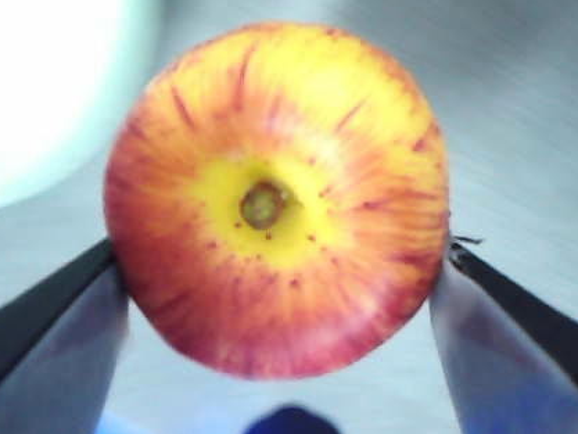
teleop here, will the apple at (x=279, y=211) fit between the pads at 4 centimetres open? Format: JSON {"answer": false}
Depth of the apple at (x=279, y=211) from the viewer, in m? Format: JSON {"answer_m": 0.110}
